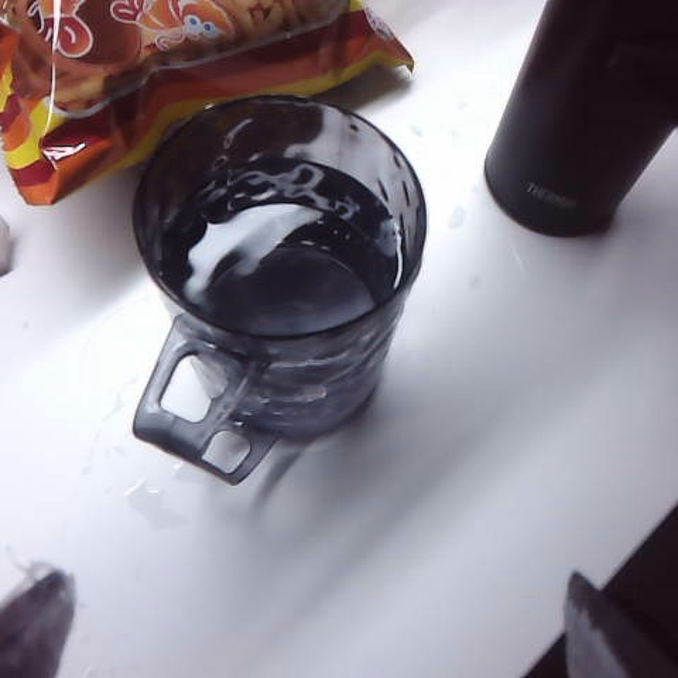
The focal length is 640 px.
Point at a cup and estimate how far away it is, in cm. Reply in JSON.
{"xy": [281, 222], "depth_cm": 20.7}
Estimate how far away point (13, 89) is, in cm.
23.5
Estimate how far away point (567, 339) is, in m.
0.269
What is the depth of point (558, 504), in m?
0.240
